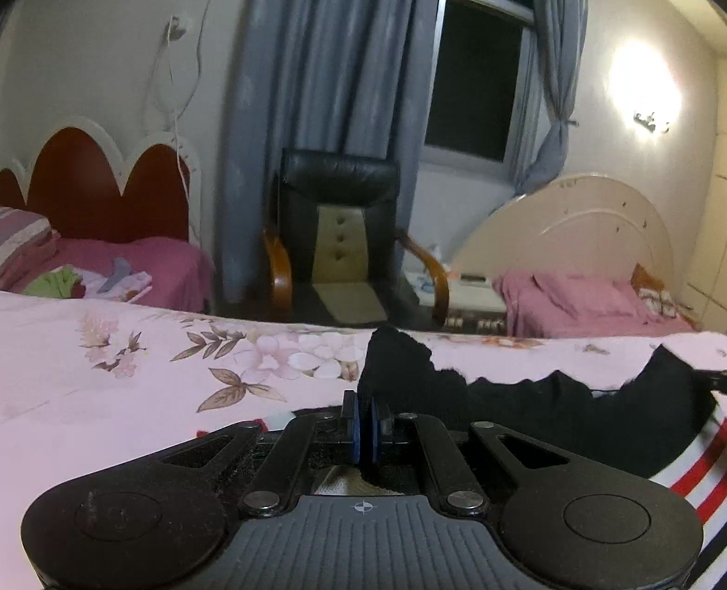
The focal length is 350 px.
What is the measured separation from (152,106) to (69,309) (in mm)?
1277

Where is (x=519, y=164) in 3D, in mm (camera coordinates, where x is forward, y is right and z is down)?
(1482, 746, -641)

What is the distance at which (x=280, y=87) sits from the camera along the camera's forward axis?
1080mm

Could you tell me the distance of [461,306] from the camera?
134.7 centimetres

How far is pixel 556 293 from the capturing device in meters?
1.451

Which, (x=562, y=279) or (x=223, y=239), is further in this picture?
(x=562, y=279)

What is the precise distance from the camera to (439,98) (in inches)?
52.25

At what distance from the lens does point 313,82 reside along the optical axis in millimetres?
1098

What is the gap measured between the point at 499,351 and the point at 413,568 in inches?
12.52

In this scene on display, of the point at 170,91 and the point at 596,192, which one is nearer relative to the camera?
the point at 170,91

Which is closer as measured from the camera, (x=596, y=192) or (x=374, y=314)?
(x=374, y=314)

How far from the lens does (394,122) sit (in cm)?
122.7

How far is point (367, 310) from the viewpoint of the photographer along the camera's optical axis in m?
1.076

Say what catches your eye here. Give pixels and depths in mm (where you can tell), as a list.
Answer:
- pink floral bedsheet (108, 395): 198 mm
- small black garment (527, 413)
- black leather armchair (336, 241): 1169 mm
- pink blanket (587, 301): 1429 mm

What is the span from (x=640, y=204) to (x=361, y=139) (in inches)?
66.42

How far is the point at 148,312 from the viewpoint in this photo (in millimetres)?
288

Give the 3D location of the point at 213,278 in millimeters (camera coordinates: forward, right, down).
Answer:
(1376, -628, -78)

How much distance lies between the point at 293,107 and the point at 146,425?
1231 millimetres
